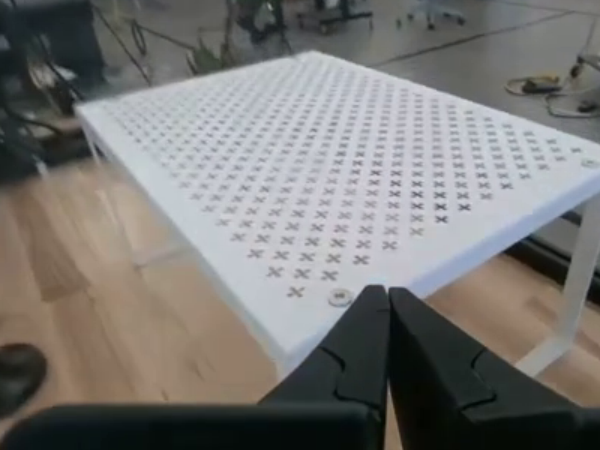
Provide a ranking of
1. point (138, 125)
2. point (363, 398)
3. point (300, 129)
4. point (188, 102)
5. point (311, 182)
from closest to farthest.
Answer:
point (363, 398) < point (311, 182) < point (300, 129) < point (138, 125) < point (188, 102)

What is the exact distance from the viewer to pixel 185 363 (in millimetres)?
368

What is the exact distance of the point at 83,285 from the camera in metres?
0.456

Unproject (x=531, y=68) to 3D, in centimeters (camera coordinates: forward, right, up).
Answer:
(329.1, 163.0, 110.4)

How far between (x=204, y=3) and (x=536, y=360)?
4875 mm

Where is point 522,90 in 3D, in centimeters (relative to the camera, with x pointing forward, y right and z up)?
(298.2, 141.7, 85.4)

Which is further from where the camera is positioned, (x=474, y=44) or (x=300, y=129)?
(x=474, y=44)

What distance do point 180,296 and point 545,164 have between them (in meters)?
0.309

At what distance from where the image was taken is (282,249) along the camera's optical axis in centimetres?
21.3

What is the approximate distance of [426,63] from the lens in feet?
11.748

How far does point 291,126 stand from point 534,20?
4.928 metres

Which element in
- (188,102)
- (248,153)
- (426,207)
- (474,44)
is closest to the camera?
(426,207)

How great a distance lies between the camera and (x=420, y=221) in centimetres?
22.2

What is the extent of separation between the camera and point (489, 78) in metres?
3.204

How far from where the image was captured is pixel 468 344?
2.92 inches

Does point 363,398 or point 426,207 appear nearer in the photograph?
point 363,398

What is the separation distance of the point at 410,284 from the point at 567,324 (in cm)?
21.5

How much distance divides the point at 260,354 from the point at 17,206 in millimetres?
390

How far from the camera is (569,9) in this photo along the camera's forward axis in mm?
4504

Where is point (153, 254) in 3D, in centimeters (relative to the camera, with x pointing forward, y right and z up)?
(48.3, -13.9, -2.8)

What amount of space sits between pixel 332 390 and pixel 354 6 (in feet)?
17.801

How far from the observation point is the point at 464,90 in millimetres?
3073

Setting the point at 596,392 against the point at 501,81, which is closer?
the point at 596,392
